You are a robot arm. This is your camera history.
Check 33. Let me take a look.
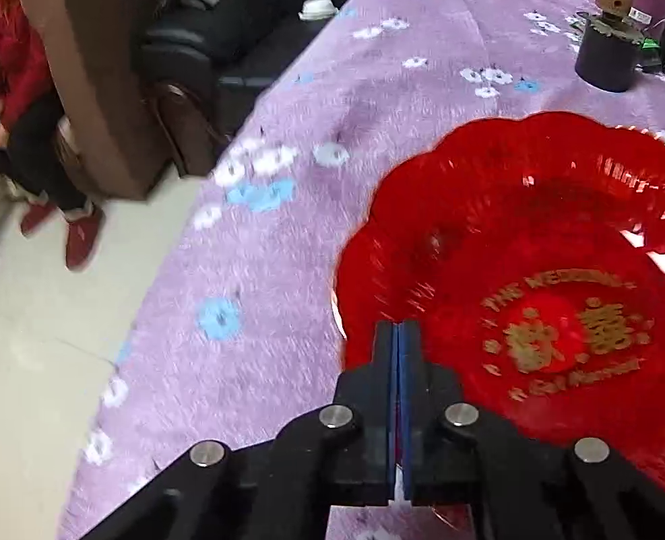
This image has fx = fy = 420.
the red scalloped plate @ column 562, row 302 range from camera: 176 mm
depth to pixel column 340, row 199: 225 mm
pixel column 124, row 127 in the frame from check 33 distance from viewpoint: 1135 mm
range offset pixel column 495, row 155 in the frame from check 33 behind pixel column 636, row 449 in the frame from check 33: 69 mm
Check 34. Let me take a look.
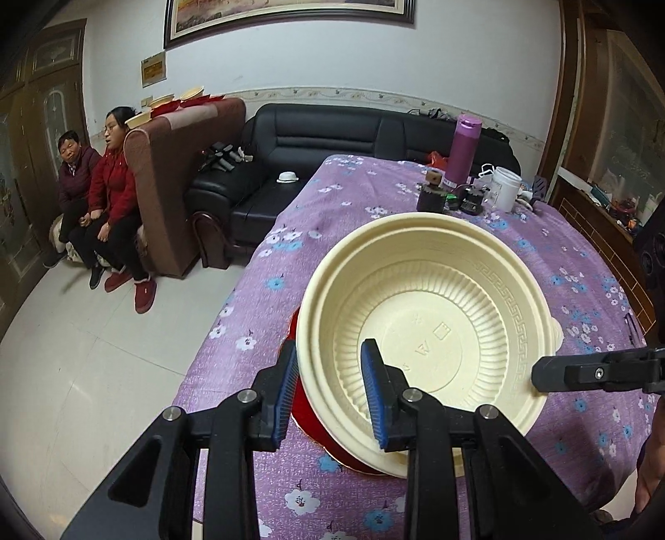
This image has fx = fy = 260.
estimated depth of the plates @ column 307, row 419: 160 mm
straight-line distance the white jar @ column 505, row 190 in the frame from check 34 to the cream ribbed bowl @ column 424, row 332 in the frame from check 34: 608 mm
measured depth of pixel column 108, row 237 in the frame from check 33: 1294 mm
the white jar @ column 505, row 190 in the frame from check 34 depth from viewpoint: 528 mm
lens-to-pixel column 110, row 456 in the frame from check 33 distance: 161 mm
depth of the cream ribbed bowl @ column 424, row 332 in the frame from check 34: 157 mm
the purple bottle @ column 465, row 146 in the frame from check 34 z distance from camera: 498 mm
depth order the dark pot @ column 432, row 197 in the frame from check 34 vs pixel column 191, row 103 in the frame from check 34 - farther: Pixel column 191, row 103 in the frame from check 34
